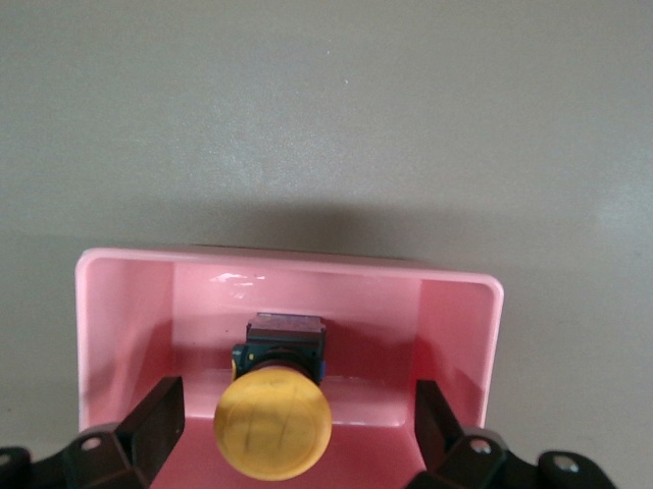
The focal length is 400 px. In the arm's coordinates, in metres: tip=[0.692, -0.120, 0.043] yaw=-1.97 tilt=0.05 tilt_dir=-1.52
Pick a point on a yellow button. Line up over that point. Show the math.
Yellow button: pixel (273, 423)
Going straight down, the gripper lands at: (303, 389)
Error right in the picture ≈ -0.008 m
Error up in the picture ≈ 0.007 m (measured in the arm's xy plane; from this camera angle, the point appears below the landing spot)
Picture right, in the arm's axes = (cos(yaw), sin(yaw)) = (cos(-1.97), sin(-1.97)) = (-0.389, -0.921)
Picture up, in the arm's axes = (-sin(yaw), cos(yaw)) = (0.921, -0.389)
Move = error right * picture right + error up * picture up = -0.008 * (-0.389, -0.921) + 0.007 * (0.921, -0.389) = (0.010, 0.005) m
New position = tip + move = (0.692, -0.120) + (0.010, 0.005) = (0.702, -0.115) m
Length of the move = sqrt(0.010^2 + 0.005^2) = 0.011 m
Already lined up (within 0.02 m)? 0.011 < 0.02, so yes
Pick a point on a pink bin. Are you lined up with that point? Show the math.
Pink bin: pixel (287, 261)
Going straight down, the gripper lands at: (303, 389)
Error right in the picture ≈ -0.004 m
Error up in the picture ≈ 0.057 m
Picture right, in the arm's axes = (cos(yaw), sin(yaw)) = (cos(-1.97), sin(-1.97)) = (-0.389, -0.921)
Picture up, in the arm's axes = (-sin(yaw), cos(yaw)) = (0.921, -0.389)
Move = error right * picture right + error up * picture up = -0.004 * (-0.389, -0.921) + 0.057 * (0.921, -0.389) = (0.054, -0.018) m
New position = tip + move = (0.692, -0.120) + (0.054, -0.018) = (0.746, -0.138) m
Length of the move = sqrt(0.054^2 + (-0.018)^2) = 0.057 m
Lined up (within 0.02 m)? 0.057 >= 0.02, so no
